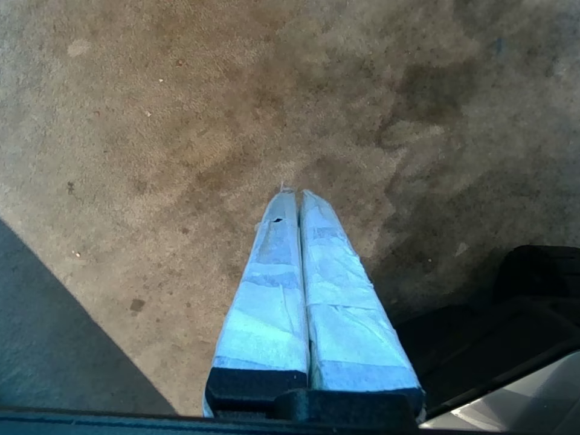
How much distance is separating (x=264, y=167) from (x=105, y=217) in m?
0.22

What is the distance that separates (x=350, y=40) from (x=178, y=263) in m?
0.35

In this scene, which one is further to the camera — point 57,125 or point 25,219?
point 25,219

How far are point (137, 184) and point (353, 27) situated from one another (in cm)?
32.0

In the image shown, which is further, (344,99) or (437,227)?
(437,227)

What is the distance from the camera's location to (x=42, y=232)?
0.50 meters

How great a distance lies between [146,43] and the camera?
44.5 centimetres

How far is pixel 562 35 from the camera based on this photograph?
1.526ft

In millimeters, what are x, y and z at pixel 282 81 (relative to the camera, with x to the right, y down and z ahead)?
(-10, -159, 464)

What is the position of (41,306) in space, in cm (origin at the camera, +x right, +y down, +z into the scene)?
(-35.9, 12.9, 53.3)

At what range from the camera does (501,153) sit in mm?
500

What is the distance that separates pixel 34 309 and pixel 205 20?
460 mm

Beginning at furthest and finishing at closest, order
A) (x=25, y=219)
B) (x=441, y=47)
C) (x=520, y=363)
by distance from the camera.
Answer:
(x=25, y=219) → (x=441, y=47) → (x=520, y=363)

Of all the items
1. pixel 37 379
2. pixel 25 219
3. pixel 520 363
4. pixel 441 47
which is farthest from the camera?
pixel 37 379

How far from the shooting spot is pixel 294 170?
0.49 meters

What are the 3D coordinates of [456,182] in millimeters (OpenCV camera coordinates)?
(206, -44, 508)

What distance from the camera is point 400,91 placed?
47.4 cm

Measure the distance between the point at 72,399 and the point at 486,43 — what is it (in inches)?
29.53

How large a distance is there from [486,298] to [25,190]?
635 mm

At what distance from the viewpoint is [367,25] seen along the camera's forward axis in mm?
452

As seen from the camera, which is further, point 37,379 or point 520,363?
point 37,379

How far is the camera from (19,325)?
54.1cm

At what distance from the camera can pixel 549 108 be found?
0.49 metres
